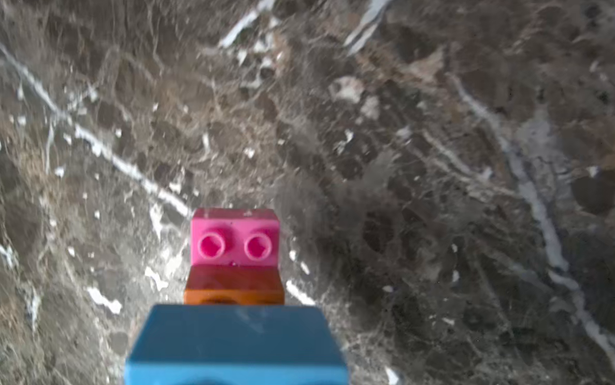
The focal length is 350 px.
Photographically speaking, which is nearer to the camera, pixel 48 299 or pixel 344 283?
pixel 344 283

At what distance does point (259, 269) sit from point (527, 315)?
128 millimetres

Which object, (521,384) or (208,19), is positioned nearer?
(521,384)

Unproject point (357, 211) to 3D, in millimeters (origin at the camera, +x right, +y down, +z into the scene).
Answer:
(24, 10, 190)

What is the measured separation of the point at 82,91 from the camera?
8.90 inches

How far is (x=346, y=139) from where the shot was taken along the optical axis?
195 mm

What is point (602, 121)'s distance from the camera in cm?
18.1

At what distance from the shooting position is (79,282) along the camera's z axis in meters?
0.212

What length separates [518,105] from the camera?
0.186 m

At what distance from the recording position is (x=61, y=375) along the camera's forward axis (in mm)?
207

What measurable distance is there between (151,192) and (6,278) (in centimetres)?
14.7

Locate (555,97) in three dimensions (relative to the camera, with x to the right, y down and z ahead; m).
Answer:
(0.102, -0.036, 0.184)

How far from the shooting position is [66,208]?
0.721ft

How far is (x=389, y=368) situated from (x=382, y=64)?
142 mm

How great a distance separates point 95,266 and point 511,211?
0.780 feet

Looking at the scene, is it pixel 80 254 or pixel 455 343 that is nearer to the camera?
pixel 455 343

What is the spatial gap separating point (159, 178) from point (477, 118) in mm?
171

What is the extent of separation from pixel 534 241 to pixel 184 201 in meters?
0.175

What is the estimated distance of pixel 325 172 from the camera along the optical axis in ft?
0.640

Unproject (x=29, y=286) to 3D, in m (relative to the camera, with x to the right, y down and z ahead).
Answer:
(-0.208, 0.064, 0.218)

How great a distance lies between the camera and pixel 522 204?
0.181m
